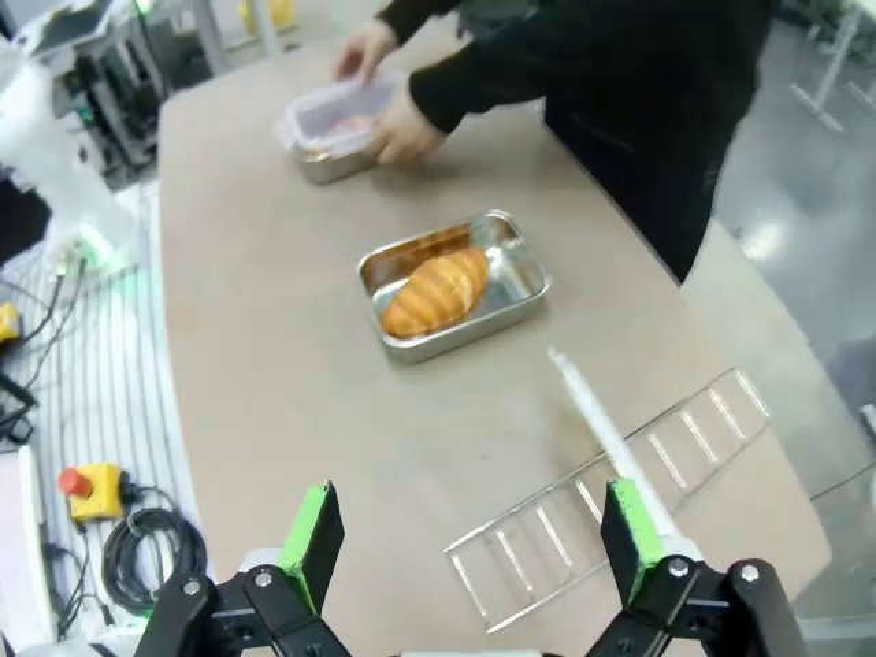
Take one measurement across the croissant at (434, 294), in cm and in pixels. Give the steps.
Real size ≈ 11.8 cm
Edge pixels: (385, 311), (486, 277)
Size in the image = √((486 − 385)² + (311 − 277)²) = 107 px
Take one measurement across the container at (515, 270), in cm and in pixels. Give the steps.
Real size ≈ 12.9 cm
Edge pixels: (433, 232), (476, 338)
Size in the image = √((476 − 433)² + (338 − 232)²) = 114 px
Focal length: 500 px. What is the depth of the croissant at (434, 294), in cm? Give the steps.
Distance from the camera = focal length × real size ÷ size in the image = 500 × 11.8 ÷ 107 = 55.1 cm
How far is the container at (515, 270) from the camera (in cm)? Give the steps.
Distance from the camera = focal length × real size ÷ size in the image = 500 × 12.9 ÷ 114 = 56.6 cm
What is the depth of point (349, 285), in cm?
57.7
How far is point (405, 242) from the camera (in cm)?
53.3
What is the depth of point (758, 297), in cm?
158.9
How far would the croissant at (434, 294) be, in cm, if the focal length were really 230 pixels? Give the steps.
Distance from the camera = focal length × real size ÷ size in the image = 230 × 11.8 ÷ 107 = 25.4 cm
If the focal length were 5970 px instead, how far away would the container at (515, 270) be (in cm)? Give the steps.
Distance from the camera = focal length × real size ÷ size in the image = 5970 × 12.9 ÷ 114 = 675.6 cm
